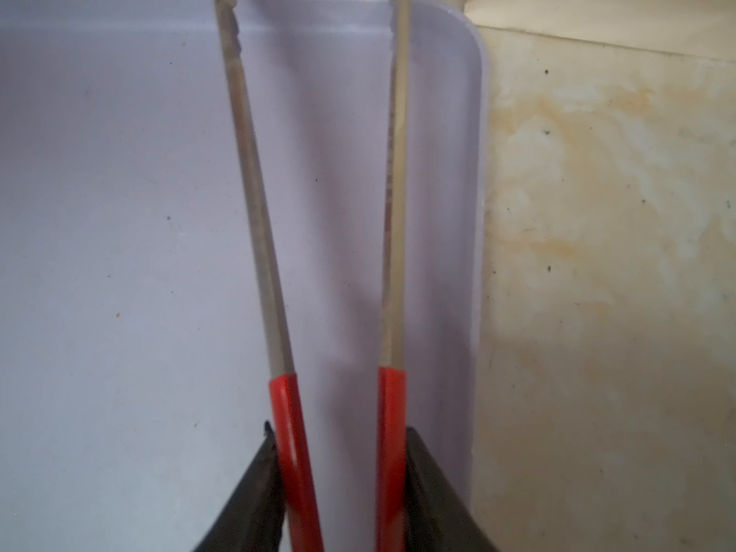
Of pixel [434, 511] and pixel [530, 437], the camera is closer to pixel [434, 511].
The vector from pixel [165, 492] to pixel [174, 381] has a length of 4 cm.
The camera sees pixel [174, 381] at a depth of 12 cm.
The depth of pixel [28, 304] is 13 cm.
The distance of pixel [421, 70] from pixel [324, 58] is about 5 cm.
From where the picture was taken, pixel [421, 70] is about 15 cm away.
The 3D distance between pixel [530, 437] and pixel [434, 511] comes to 8 cm.
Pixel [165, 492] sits 12 cm from the camera.
